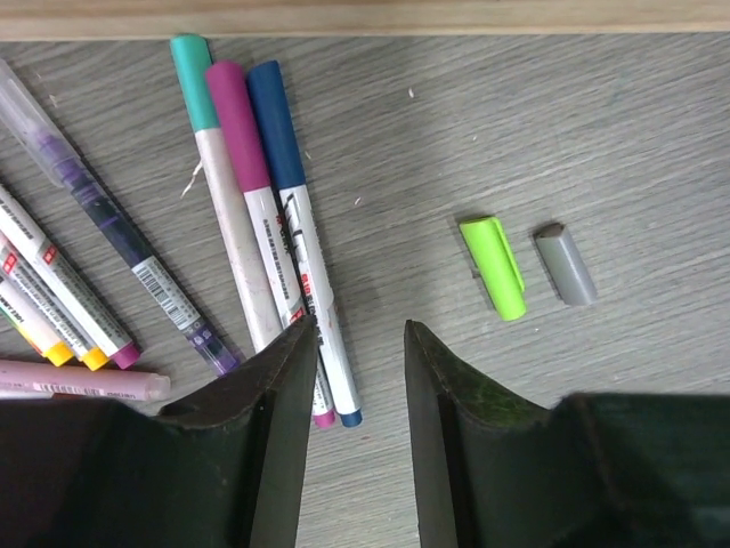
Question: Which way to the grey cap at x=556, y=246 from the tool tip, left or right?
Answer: Looks like right.

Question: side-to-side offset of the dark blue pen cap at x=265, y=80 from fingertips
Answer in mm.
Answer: I'd say 31 millimeters to the left.

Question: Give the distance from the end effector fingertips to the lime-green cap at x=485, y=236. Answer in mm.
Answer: My estimate: 56 millimeters.

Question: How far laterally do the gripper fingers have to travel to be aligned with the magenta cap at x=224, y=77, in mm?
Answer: Roughly 45 millimeters to the left.

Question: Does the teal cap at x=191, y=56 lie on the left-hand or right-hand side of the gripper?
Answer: My answer: left.

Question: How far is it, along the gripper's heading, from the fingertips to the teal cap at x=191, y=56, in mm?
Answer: 68 millimeters.

